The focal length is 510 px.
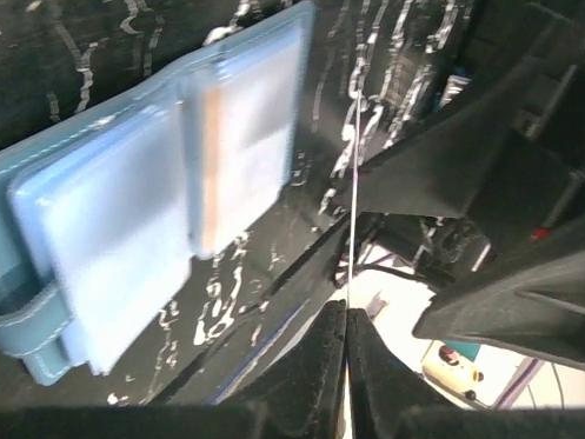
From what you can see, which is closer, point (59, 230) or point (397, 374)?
point (397, 374)

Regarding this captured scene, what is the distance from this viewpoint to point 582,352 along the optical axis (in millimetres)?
176

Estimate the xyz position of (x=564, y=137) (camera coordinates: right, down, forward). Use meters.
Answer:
(0.115, -0.035, 0.204)

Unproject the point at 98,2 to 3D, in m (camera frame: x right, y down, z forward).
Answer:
(-0.050, -0.056, 0.142)

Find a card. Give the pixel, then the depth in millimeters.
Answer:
[257, 138], 227 millimeters

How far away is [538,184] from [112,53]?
0.170 meters

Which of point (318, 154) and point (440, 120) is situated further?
point (318, 154)

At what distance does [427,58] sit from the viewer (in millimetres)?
438

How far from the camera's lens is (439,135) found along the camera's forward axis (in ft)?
0.703

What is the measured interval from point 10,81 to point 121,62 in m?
0.034

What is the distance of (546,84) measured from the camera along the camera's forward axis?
21.0 centimetres

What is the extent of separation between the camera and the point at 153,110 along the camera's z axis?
0.166 metres

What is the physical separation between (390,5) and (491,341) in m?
0.219

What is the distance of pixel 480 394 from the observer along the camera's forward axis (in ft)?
9.106

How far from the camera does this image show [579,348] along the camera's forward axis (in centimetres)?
17.7

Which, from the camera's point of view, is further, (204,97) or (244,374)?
(244,374)

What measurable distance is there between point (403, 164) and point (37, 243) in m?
0.139

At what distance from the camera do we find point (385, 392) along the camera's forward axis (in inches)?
3.05
